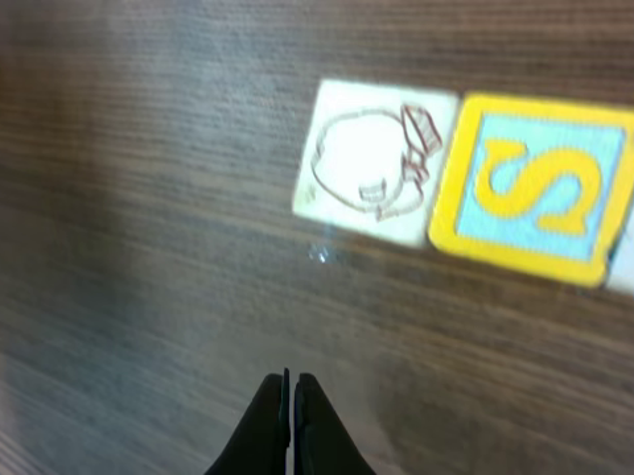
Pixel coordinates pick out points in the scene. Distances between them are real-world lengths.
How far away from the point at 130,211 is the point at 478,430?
13.1cm

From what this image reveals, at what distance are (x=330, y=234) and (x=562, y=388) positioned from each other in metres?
0.069

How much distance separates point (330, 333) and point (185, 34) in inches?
4.29

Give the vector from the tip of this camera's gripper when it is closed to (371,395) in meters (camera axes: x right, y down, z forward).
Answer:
(0.021, 0.010, 0.027)

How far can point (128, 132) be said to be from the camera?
5.98 inches

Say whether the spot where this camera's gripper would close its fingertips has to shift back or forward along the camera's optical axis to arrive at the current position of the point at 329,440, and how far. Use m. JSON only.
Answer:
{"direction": "back", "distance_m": 0.031}

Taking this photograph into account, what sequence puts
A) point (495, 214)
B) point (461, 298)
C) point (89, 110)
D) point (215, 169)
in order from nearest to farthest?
point (495, 214)
point (461, 298)
point (215, 169)
point (89, 110)

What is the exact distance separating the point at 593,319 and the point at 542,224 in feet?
0.133

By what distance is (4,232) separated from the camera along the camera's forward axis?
7.08 inches

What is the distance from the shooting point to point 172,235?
0.479ft

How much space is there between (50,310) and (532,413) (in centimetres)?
17.5

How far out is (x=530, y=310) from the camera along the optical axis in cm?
10.7

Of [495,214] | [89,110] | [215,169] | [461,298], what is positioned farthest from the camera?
[89,110]

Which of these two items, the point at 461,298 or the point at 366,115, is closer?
the point at 366,115

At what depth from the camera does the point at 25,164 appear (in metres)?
0.173

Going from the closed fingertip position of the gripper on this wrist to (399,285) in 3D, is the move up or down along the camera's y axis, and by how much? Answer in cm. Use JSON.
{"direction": "up", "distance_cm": 2.1}

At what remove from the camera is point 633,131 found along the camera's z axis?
2.87 inches

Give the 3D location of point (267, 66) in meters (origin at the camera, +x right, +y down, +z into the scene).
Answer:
(-0.015, -0.053, 0.131)

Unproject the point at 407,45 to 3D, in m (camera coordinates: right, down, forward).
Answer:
(0.024, -0.051, 0.115)

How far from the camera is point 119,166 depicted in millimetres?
154

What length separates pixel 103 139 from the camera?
0.156m

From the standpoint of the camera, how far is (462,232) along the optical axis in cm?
8.3

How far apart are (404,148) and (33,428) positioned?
0.637 ft

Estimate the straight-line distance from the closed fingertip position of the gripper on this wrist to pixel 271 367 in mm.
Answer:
40

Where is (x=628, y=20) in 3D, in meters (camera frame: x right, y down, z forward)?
(0.068, -0.048, 0.098)

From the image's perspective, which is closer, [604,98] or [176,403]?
[604,98]
